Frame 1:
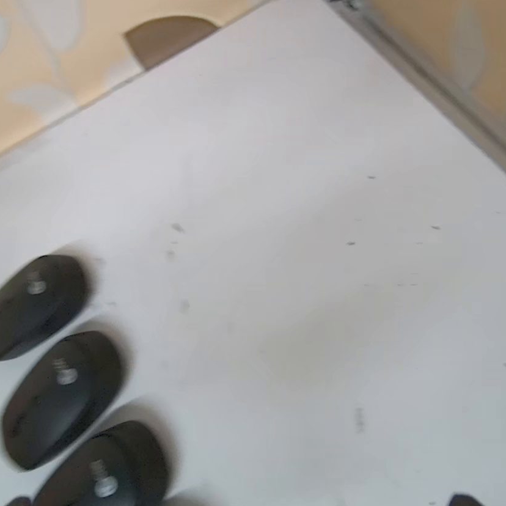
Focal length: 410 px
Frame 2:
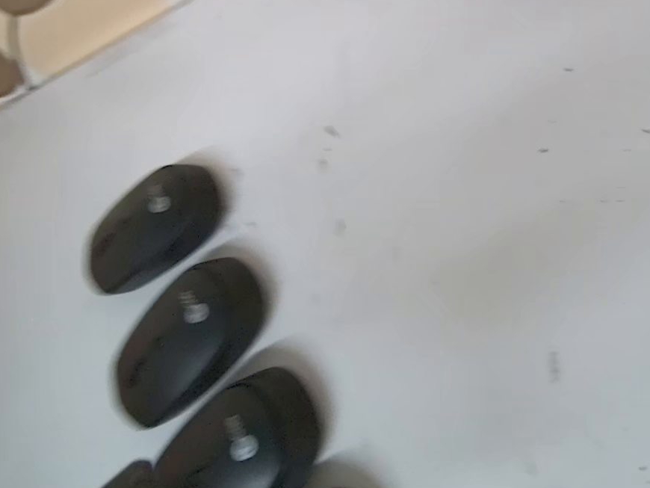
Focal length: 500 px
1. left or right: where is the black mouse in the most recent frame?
left
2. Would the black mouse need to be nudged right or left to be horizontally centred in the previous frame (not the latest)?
right
